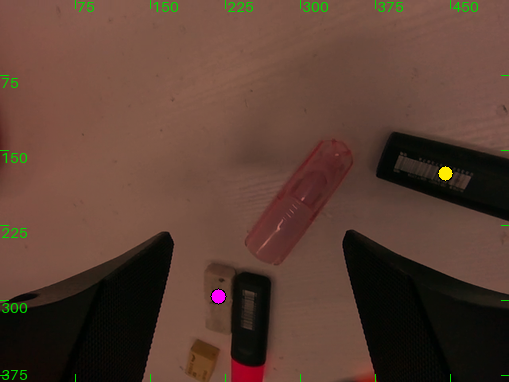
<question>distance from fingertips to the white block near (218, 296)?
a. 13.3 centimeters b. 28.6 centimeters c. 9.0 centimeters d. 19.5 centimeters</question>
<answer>c</answer>
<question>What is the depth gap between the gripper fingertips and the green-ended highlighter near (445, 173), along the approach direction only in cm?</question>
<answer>1.6 centimeters</answer>
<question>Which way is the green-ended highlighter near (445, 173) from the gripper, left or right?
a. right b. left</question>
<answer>a</answer>
